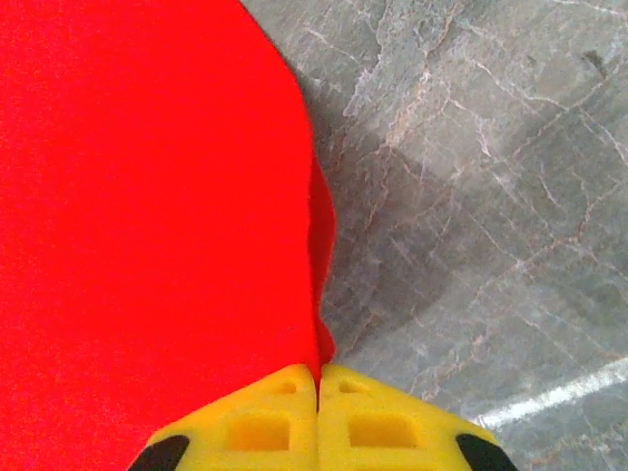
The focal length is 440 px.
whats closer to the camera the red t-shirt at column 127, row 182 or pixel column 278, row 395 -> pixel column 278, row 395
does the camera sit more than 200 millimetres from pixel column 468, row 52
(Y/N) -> N
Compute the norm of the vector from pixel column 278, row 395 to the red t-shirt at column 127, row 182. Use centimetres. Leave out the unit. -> 17.4
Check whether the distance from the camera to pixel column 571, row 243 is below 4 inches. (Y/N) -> N
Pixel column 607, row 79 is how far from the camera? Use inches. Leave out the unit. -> 5.3
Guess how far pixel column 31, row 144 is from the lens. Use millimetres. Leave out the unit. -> 235
